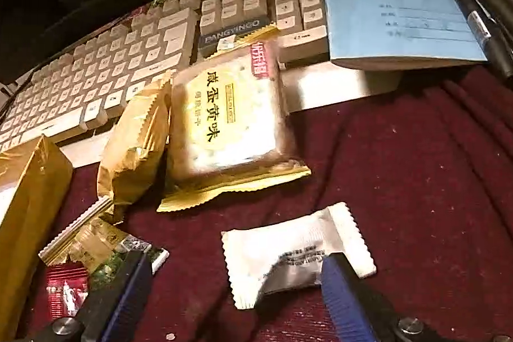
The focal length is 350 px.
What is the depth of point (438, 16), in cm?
15.5
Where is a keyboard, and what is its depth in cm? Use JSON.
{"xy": [79, 92], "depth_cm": 29.4}
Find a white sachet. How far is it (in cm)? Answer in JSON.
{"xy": [278, 257], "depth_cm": 13.0}
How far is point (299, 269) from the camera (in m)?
0.13
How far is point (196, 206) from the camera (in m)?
0.18
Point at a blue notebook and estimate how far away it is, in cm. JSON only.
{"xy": [393, 14], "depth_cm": 16.2}
